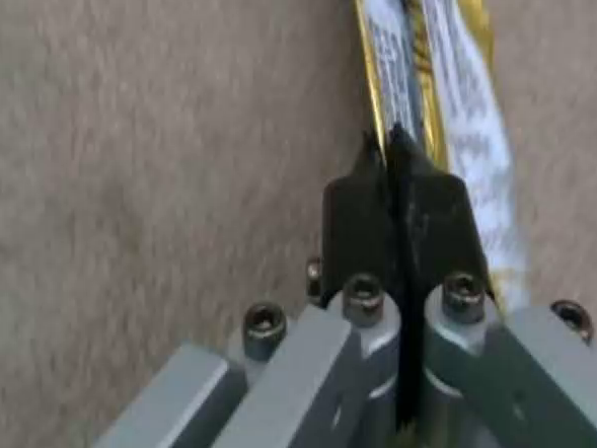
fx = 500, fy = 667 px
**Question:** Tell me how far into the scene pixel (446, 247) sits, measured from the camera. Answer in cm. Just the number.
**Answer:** 10.4

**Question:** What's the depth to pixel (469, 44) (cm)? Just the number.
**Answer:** 16.1

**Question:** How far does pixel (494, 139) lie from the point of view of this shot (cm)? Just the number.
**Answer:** 15.5

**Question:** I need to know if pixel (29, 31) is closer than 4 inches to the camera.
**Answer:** no

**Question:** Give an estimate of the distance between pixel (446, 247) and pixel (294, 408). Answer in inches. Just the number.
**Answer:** 1.9

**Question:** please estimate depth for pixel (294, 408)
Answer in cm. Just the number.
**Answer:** 7.0

